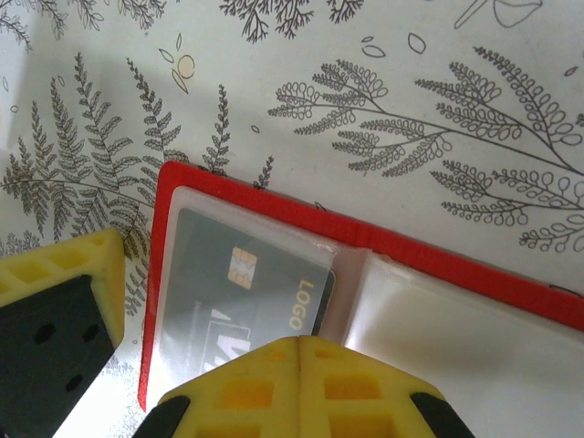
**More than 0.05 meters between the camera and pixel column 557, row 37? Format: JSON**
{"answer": true}

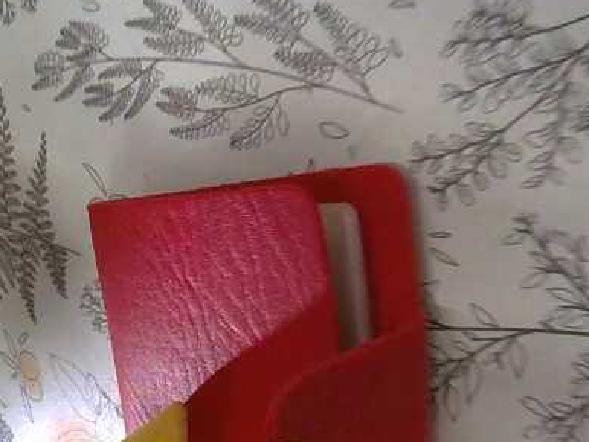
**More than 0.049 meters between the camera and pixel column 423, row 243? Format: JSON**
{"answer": true}

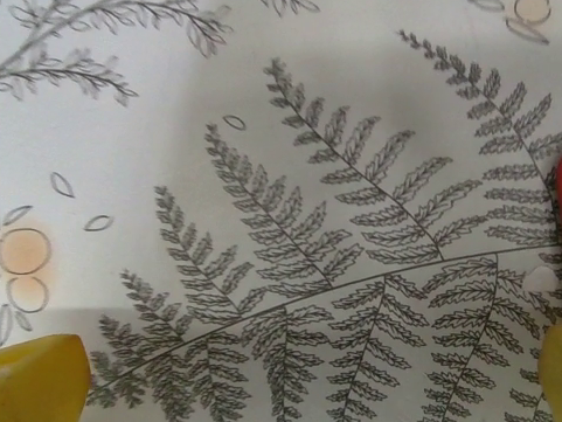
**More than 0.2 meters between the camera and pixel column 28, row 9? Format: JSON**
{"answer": false}

